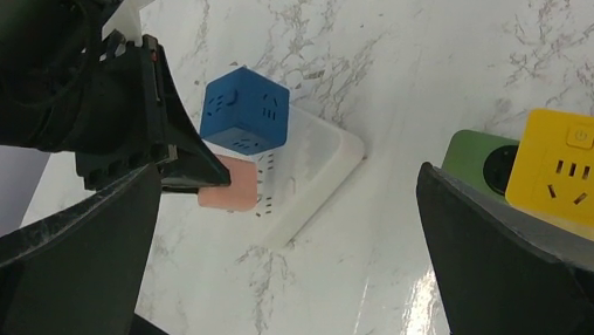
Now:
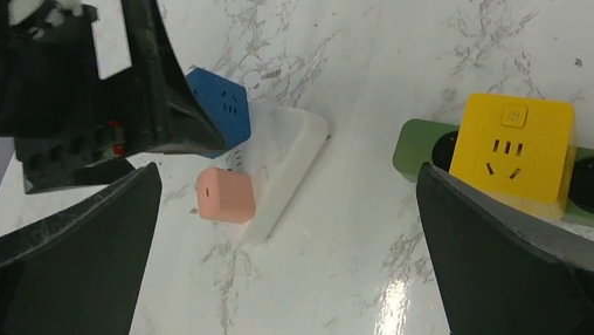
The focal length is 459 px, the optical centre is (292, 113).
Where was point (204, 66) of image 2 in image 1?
[245, 63]
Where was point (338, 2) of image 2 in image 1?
[386, 3]
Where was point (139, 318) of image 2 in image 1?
[174, 313]
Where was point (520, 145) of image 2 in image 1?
[587, 168]
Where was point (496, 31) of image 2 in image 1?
[557, 39]
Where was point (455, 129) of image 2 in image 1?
[510, 144]
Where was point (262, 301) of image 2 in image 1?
[298, 306]
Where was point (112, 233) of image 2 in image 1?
on the gripper
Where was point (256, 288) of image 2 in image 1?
[292, 293]
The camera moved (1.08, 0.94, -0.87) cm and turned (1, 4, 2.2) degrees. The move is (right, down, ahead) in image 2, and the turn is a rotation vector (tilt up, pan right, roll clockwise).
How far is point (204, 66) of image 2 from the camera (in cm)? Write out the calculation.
In image 1: (245, 63)
Lens distortion: small
Without the rotation = (245, 63) rotated by (-1, -4, -2.2) degrees = (211, 73)
Shift in x = 211 - 204 = 7 px, too small to triangulate
Estimated depth ~ 56.2 cm
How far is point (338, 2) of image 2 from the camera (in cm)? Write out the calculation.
In image 1: (386, 3)
Lens distortion: small
Without the rotation = (386, 3) rotated by (-1, -4, -2.2) degrees = (349, 10)
Shift in x = 349 - 338 = 11 px
Pixels from centre = 349 - 292 = 57 px
Depth = (focal length * move right - pixels from centre * move ahead) / shift = (459 * 1.08 - 57 * (-0.87)) / 11 = (495.72 - (-49.59)) / 11 = 545.31 / 11 = 49.6 cm
